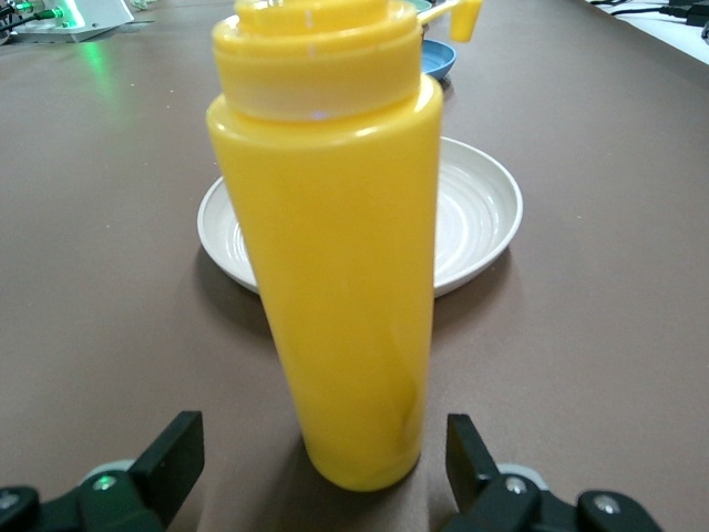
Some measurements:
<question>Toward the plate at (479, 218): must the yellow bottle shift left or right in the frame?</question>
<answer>right</answer>
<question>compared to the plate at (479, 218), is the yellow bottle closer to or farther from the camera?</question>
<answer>closer</answer>
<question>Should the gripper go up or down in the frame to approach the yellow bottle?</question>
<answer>up</answer>
